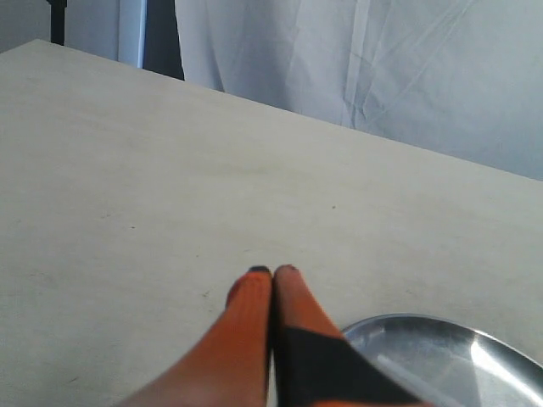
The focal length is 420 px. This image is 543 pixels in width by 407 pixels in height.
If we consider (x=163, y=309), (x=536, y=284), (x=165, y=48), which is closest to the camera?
(x=163, y=309)

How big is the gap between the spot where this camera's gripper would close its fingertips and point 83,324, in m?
0.21

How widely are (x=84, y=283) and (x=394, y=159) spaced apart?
0.43 metres

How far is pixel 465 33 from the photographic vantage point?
0.67 metres

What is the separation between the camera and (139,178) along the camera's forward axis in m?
0.41

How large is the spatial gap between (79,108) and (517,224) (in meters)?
0.55

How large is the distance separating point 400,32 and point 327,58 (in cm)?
12.4

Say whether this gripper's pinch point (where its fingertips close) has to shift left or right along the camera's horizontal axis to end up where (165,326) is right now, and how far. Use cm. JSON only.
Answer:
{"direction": "left", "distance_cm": 7.4}

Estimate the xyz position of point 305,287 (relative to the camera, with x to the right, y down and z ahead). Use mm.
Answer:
(9, 25, 104)

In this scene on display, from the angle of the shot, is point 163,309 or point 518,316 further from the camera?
point 518,316

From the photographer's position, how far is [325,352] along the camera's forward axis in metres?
0.07

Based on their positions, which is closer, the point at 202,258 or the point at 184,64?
the point at 202,258

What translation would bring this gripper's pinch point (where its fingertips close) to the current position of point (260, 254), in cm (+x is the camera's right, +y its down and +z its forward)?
(-1.1, 3.0, 24.6)

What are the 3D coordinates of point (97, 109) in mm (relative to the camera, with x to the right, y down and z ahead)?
(-205, -89, 500)

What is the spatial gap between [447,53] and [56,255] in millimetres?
645

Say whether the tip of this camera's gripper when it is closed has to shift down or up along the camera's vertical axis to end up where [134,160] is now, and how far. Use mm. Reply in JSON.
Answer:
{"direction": "up", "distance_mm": 57}

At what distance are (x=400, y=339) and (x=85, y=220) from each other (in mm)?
269

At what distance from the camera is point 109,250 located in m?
0.33

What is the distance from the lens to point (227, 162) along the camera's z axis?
47.7 cm

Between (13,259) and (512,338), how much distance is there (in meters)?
0.40

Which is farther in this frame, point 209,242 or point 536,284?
point 536,284

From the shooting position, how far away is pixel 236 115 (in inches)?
22.78

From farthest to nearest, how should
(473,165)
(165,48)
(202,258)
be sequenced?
(165,48) > (473,165) > (202,258)

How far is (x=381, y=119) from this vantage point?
769mm

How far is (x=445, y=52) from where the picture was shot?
0.69 m

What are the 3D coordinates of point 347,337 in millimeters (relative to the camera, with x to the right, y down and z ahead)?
(54, 108, 297)

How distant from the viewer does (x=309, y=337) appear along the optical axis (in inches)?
3.14
